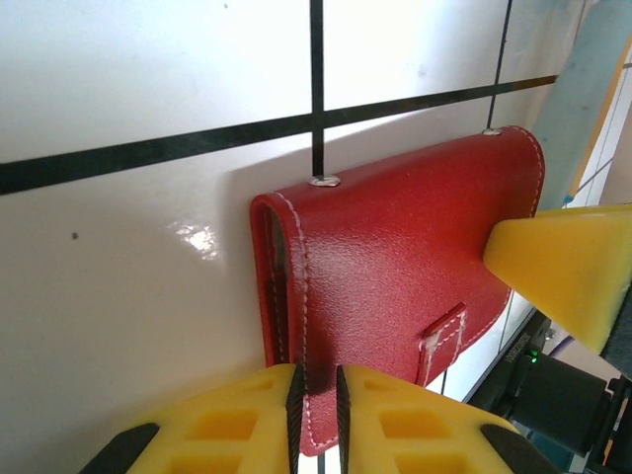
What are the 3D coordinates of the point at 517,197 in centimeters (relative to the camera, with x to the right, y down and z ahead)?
(6.8, -1.4, 12.9)

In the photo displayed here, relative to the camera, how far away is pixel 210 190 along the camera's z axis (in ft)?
0.236

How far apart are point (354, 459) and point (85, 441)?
47mm

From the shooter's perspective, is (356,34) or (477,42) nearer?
(356,34)

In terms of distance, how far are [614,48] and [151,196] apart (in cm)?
18.8

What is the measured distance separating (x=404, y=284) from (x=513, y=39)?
11.5 centimetres

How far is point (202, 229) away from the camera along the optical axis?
7.3cm

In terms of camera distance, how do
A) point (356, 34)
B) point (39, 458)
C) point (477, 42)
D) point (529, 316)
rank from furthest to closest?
point (529, 316) > point (477, 42) > point (356, 34) > point (39, 458)

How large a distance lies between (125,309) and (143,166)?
25 millimetres

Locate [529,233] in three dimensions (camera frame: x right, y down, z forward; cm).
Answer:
(6.1, -0.2, 11.0)

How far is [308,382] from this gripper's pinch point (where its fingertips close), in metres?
0.004

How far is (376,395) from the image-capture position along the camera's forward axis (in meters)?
0.074

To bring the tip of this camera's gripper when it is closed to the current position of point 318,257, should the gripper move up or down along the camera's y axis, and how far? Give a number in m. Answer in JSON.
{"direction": "up", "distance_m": 0.031}

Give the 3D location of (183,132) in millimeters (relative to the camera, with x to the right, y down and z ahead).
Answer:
(-22, -18, 65)

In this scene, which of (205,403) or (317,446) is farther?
(317,446)

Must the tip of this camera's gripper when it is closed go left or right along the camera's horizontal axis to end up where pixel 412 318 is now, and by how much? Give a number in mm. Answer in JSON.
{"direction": "right", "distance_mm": 26}

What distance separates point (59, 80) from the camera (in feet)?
0.166

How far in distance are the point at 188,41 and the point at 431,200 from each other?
0.065m

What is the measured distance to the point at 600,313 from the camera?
9.3 centimetres

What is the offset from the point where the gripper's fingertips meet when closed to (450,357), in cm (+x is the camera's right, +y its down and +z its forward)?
(4.5, 0.6, 3.9)

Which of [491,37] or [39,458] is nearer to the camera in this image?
[39,458]

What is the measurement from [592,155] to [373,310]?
35.8cm

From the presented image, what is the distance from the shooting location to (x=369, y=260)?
0.089m

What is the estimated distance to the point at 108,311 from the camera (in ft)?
0.212

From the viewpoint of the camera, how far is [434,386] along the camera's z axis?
0.208 m

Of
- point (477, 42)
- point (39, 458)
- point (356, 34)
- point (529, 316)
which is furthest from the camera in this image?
point (529, 316)

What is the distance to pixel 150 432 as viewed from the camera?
0.061m
